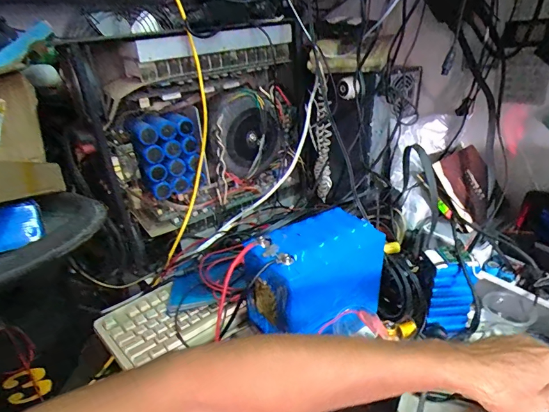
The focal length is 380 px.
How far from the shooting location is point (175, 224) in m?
0.768

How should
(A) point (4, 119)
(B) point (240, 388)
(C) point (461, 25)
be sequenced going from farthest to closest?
(C) point (461, 25) → (A) point (4, 119) → (B) point (240, 388)

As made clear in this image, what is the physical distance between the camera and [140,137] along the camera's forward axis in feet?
2.192

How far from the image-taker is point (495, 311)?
0.572 m

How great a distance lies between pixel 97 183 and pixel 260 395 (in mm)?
585

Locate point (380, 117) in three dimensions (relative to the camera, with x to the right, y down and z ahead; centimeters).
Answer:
(21.0, -17.6, 75.1)

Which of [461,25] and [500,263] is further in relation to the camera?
[461,25]

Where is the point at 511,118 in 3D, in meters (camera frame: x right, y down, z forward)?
(0.430, -0.159, 0.685)

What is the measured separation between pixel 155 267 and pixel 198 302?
19.2 centimetres

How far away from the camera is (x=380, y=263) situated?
0.572 metres

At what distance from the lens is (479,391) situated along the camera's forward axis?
1.138 feet

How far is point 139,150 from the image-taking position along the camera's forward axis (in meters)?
0.687

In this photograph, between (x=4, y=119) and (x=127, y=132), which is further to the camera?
(x=127, y=132)

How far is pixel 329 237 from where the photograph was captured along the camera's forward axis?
527 millimetres

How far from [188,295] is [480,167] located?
578 mm

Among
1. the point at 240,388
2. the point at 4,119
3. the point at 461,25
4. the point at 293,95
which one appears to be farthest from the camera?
the point at 293,95

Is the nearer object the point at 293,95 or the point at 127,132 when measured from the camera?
the point at 127,132

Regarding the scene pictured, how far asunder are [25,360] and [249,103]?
561mm

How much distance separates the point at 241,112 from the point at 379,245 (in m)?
0.386

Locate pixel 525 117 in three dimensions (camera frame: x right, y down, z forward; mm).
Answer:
(445, -157, 672)

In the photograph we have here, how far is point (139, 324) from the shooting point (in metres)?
0.590

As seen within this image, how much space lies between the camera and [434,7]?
70.4cm

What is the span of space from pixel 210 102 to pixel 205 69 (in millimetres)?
67
